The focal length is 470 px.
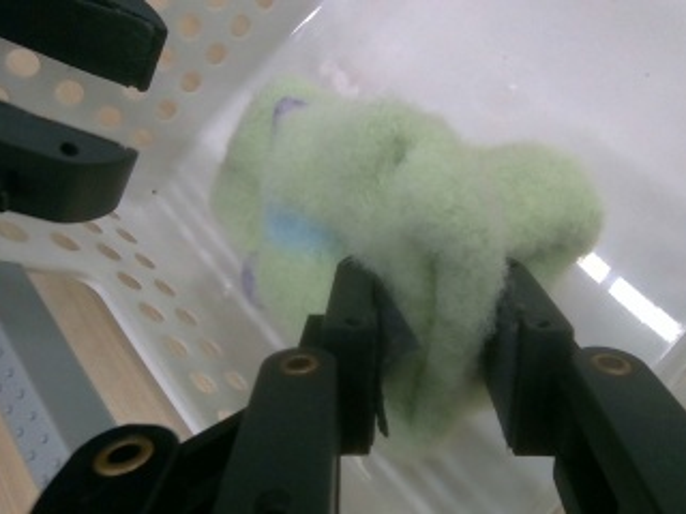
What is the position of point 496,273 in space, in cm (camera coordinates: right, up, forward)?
(2.6, -0.3, 7.6)

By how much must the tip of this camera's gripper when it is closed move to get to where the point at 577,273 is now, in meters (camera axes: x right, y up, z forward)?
(0.057, 0.001, 0.033)

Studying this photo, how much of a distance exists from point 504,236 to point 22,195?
0.10 m

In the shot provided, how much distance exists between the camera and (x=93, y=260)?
16.0cm

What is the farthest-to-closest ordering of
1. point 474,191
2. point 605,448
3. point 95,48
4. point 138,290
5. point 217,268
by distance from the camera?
point 217,268, point 138,290, point 95,48, point 474,191, point 605,448

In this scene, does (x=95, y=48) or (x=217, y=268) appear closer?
(x=95, y=48)

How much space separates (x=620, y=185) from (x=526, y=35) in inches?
2.70

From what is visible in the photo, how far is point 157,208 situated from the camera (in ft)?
0.70

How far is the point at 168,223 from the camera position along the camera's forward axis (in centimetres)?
20.9

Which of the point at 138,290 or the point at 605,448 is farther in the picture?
the point at 138,290

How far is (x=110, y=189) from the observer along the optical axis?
0.348ft

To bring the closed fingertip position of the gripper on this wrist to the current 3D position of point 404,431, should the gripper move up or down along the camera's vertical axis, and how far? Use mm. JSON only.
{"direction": "down", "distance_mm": 29}

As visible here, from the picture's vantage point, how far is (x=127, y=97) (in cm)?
18.6

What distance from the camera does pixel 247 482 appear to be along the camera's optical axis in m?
0.05

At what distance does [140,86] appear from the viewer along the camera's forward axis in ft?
0.44

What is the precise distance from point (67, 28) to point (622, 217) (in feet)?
0.54

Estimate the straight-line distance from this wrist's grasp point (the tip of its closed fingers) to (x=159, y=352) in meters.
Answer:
0.08

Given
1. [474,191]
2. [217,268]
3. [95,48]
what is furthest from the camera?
[217,268]

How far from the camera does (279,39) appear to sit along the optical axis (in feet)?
0.69

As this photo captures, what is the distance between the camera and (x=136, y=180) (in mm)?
210

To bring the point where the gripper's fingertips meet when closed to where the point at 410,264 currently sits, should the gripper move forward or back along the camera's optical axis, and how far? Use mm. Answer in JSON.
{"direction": "back", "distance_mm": 30}

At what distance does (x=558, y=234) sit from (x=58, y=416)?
0.11 m

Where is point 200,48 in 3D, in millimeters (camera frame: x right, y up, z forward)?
(-56, 84, 191)

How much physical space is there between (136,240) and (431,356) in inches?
5.94

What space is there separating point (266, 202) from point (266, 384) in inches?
2.07

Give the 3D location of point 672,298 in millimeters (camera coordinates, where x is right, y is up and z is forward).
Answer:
(99, -13, 132)
